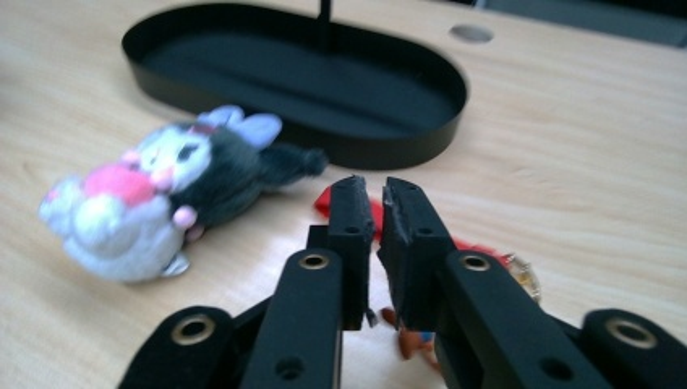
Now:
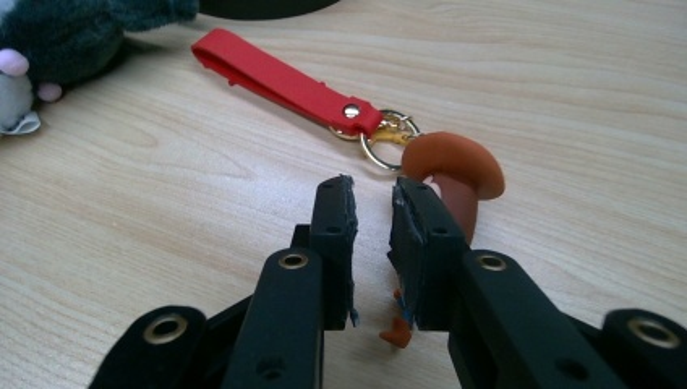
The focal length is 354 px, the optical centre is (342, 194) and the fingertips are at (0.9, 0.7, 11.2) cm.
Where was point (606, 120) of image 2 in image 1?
out of view
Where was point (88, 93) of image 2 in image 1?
[224, 232]
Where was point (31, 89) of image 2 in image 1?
[184, 233]
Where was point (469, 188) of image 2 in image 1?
out of view
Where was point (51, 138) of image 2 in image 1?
[192, 278]
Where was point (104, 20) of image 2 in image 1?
[258, 181]
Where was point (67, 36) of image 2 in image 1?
[231, 196]
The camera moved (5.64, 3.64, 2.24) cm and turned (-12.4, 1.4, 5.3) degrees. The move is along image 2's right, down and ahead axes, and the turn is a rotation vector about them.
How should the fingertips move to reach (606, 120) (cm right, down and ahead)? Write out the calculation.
Match in image 1: out of view, so can't triangulate
Depth by eye ≈ 17.3 cm
Right of the camera ≈ 13.1 cm
Down from the camera ≈ -3.6 cm
From the fingertips = (right, down, depth) - fingertips = (13.1, -3.6, 17.3) - (0.9, 0.7, 11.2) = (12.2, -4.3, 6.1) cm
Would the fingertips close on that exact spot? no
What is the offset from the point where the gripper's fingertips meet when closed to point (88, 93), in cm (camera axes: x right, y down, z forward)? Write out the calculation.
Match in image 1: (224, 232)
Lens distortion: small
With the camera's turn undone = (224, 232) rotated by (12.4, -1.4, -5.3) degrees = (215, 166)
Shift in x = 215 - 88 = 127 px
Pixels from centre = 215 - 342 = -127 px
Depth = (focal length × move right - pixels from centre × move ahead) / shift = (354 × 5.64 - (-127) × 2.24) / 127 = (1996.56 - (-284.48)) / 127 = 2281.04 / 127 = 18.0 cm
Right of the camera ≈ -13.1 cm
Down from the camera ≈ -5.2 cm
From the fingertips = (right, down, depth) - fingertips = (-13.1, -5.2, 18.0) - (0.9, 0.7, 11.2) = (-14.0, -5.9, 6.8) cm
Would the fingertips close on that exact spot? no
